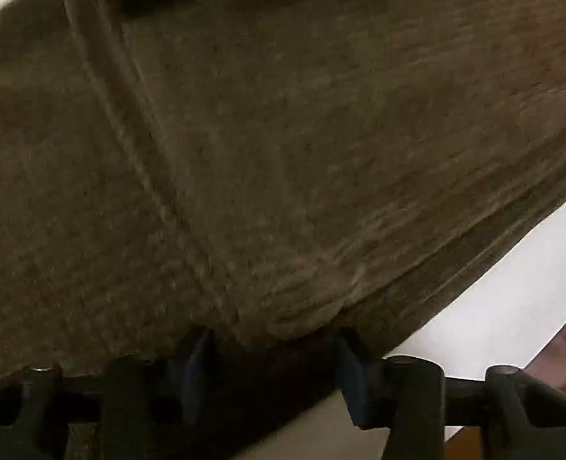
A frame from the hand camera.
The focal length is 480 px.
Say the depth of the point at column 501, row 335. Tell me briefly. The camera is 16.5 cm from the point at column 501, row 335.
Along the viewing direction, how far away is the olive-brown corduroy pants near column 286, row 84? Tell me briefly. Roughly 16.2 cm.
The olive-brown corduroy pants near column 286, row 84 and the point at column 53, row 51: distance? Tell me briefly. That's roughly 9.3 cm.
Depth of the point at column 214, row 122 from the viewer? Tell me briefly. That's 15.6 cm.
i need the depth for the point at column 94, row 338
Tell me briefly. That's 13.7 cm.
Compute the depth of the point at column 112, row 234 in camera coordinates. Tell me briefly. About 14.8 cm from the camera.
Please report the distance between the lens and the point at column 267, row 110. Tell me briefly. 15.9 cm, roughly.
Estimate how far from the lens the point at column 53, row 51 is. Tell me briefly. It's about 16.0 cm away.
